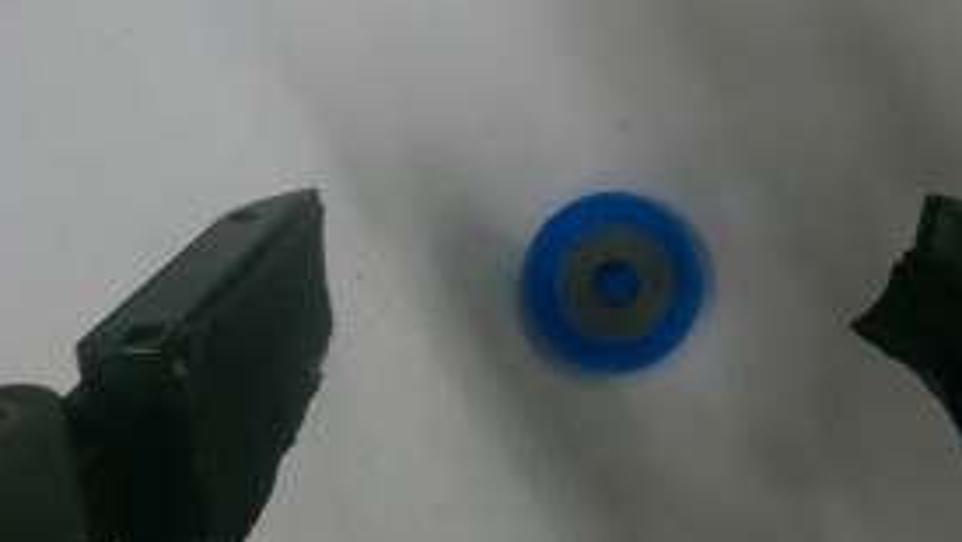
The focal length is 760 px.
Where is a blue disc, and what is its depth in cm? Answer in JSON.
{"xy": [613, 264], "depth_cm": 12.4}
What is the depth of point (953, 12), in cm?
12.8
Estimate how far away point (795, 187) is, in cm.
12.9
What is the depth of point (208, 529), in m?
0.068
